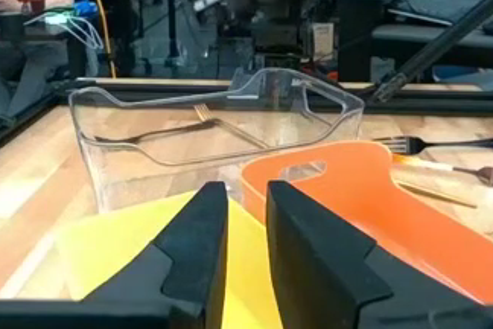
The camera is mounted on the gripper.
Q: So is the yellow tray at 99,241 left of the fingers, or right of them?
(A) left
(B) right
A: A
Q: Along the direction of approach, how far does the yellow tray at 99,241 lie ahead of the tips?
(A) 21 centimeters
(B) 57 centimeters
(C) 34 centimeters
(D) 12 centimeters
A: A
